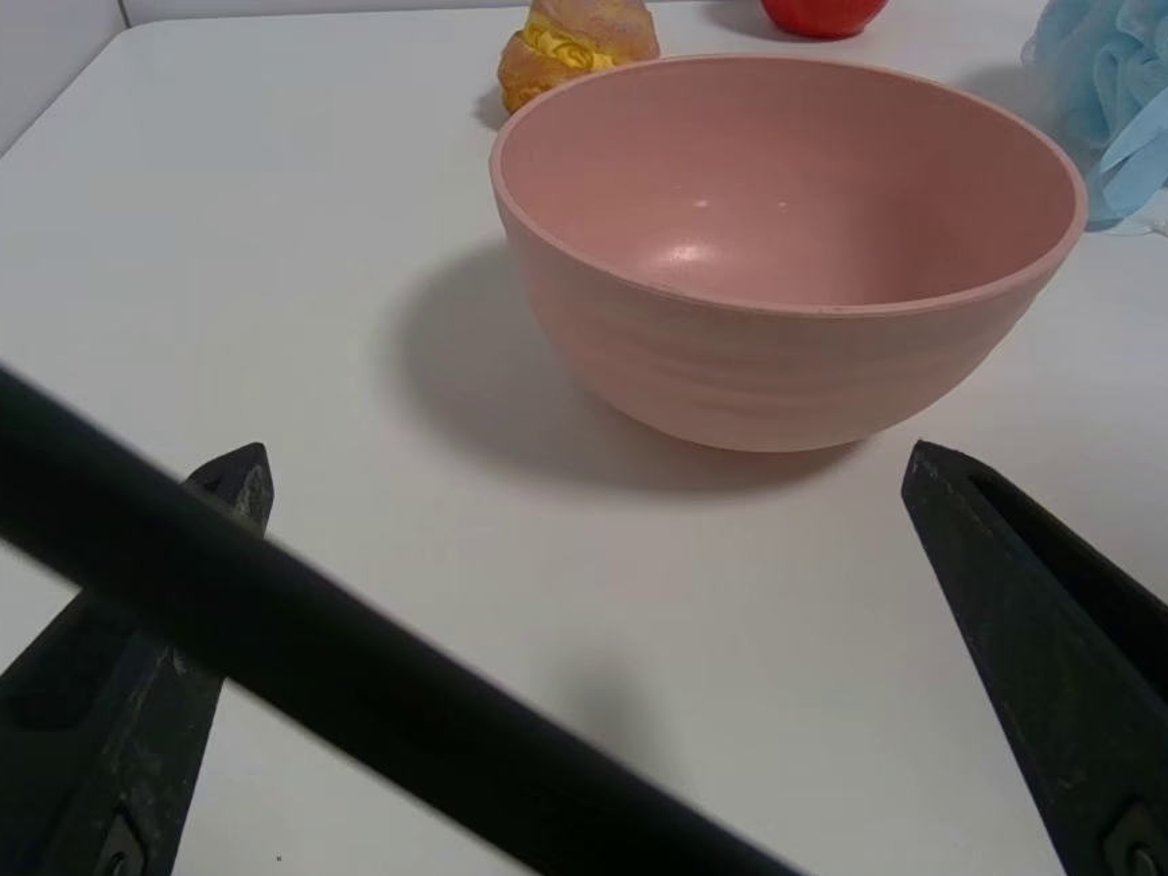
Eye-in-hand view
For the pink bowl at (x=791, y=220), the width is 127 millimetres.
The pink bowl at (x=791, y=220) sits 295 millimetres from the camera.
